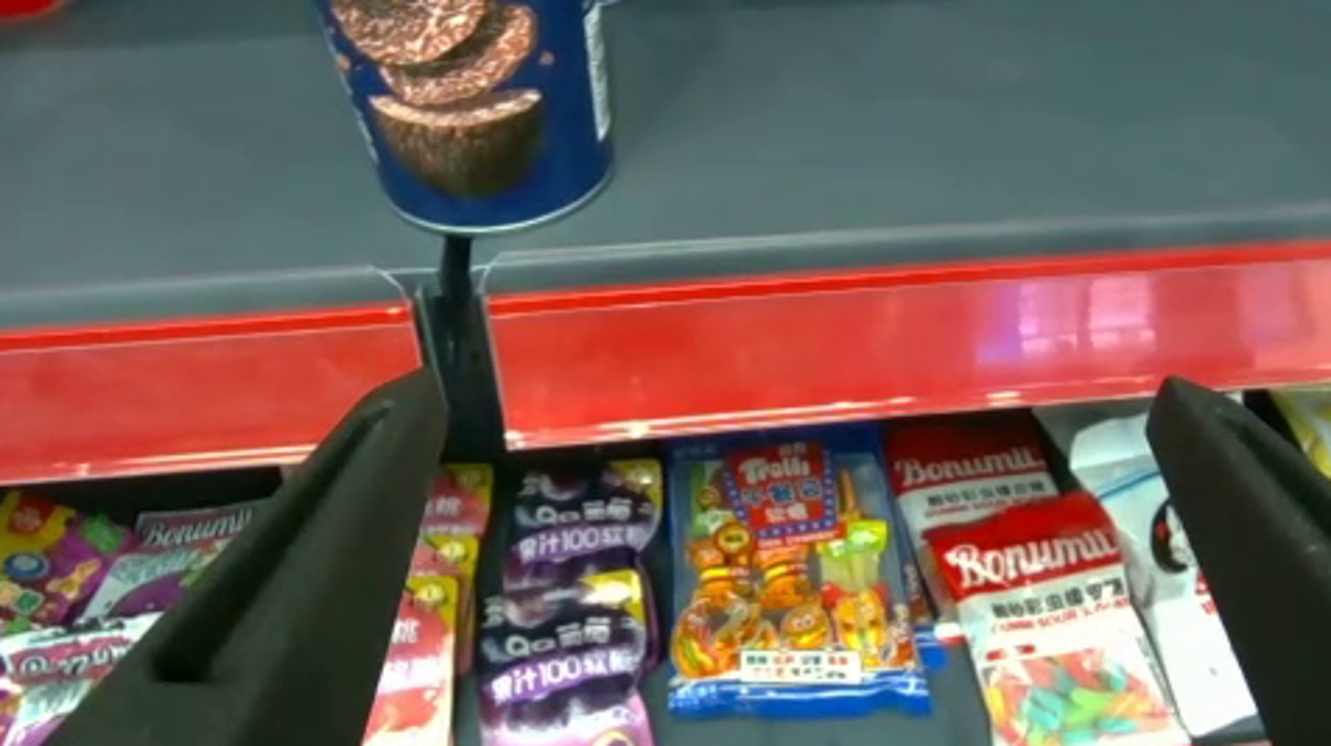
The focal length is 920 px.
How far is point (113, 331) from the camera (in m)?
0.230
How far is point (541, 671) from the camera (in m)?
0.590
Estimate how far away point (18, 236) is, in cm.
24.6
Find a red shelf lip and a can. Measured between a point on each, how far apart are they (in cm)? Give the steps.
Red shelf lip: at (943, 336), depth ≈ 23.8 cm
Can: at (459, 6), depth ≈ 20.1 cm
Difference across the image ≈ 13.4 cm
Depth difference = 23.8 − 20.1 = 3.7 cm
Straight-line distance = √(difference across the image² + depth difference²) = √(13.4² + 3.7²) = 13.9 cm
